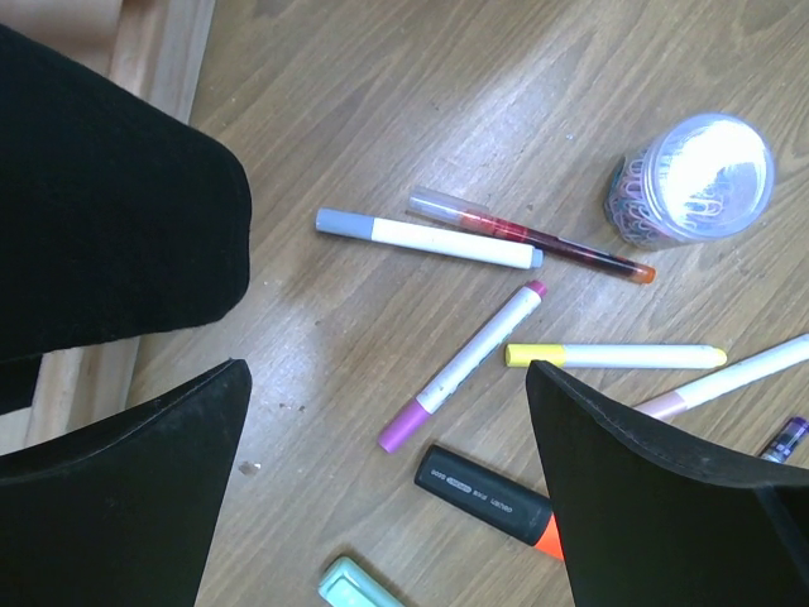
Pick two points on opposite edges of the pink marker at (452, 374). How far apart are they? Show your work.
Physical size ≈ 12.2 cm
Opposite edges: (382, 447), (541, 284)
Size in pixels = sqrt((541 - 382)^2 + (447 - 284)^2) = 228 px
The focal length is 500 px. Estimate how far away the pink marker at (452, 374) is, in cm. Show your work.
Depth = focal length * physical size / size in pixels = 500 * 12.2 / 228 = 26.8 cm
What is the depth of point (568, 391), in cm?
11.4
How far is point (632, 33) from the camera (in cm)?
27.8
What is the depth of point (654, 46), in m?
0.279
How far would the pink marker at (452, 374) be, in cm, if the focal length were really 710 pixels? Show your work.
Depth = focal length * physical size / size in pixels = 710 * 12.2 / 228 = 38.0 cm
